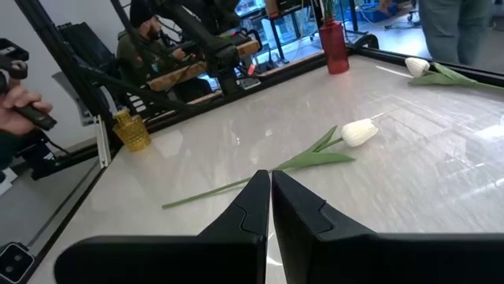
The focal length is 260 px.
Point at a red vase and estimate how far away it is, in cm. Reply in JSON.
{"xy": [331, 30], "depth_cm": 59.8}
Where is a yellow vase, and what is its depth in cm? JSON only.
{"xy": [130, 130], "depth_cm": 63.2}
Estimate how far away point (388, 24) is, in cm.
415.5
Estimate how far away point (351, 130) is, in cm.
35.6
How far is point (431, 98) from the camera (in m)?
0.401
